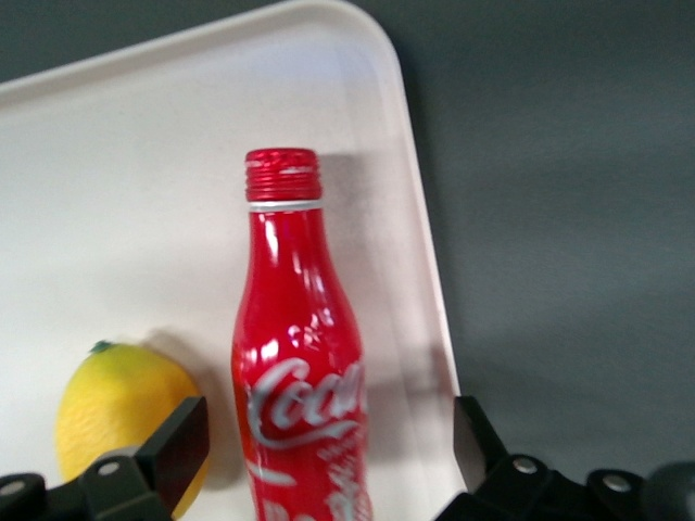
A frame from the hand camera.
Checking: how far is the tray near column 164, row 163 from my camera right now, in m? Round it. 0.19 m
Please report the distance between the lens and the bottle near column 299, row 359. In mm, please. 140 mm
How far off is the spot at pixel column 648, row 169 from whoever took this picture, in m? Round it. 0.16 m
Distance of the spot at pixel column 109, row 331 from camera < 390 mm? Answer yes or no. yes
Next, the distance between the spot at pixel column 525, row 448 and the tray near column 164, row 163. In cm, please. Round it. 21 cm
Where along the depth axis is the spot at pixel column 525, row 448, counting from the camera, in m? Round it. 0.19 m
